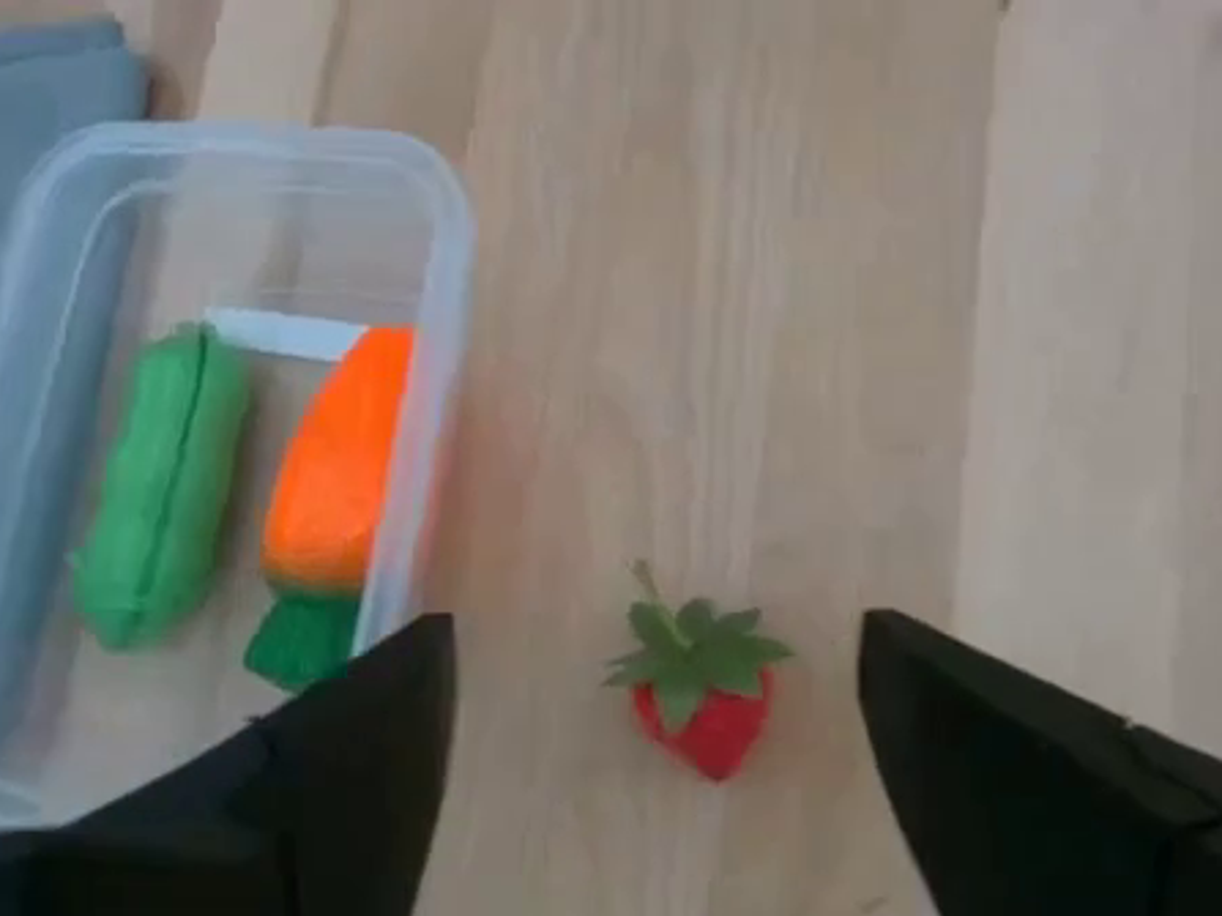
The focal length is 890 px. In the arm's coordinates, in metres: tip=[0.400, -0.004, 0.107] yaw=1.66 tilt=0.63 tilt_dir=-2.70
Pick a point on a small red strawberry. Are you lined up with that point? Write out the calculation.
Small red strawberry: at (695, 674)
Spot straight below the gripper: (716, 669)
Gap right in the image ≈ -0.005 m
Gap up in the image ≈ -0.001 m
Image right, in the arm's axes = (cos(yaw), sin(yaw)) = (cos(1.66), sin(1.66)) = (-0.089, 0.996)
Image up, in the arm's axes = (-sin(yaw), cos(yaw)) = (-0.996, -0.089)
Move = gap right × image right + gap up × image up = -0.005 × (-0.089, 0.996) + (-0.001) × (-0.996, -0.089) = (0.001, -0.005) m
New position = tip + move = (0.400, -0.004) + (0.001, -0.005) = (0.401, -0.009) m
Distance to move = √(0.001² + (-0.005)²) = 0.005 m
Lined up (within 0.02 m)? 0.005 < 0.02, so yes
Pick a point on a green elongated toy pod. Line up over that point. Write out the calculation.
Green elongated toy pod: at (143, 561)
Spot straight below the gripper: (716, 669)
Gap right in the image ≈ -0.142 m
Gap up in the image ≈ 0.027 m
Image right, in the arm's axes = (cos(yaw), sin(yaw)) = (cos(1.66), sin(1.66)) = (-0.089, 0.996)
Image up, in the arm's axes = (-sin(yaw), cos(yaw)) = (-0.996, -0.089)
Move = gap right × image right + gap up × image up = -0.142 × (-0.089, 0.996) + 0.027 × (-0.996, -0.089) = (-0.014, -0.144) m
New position = tip + move = (0.400, -0.004) + (-0.014, -0.144) = (0.386, -0.148) m
Distance to move = √((-0.014)² + (-0.144)²) = 0.145 m
Lined up to begin with (within 0.02 m)? 0.145 ≥ 0.02, so no
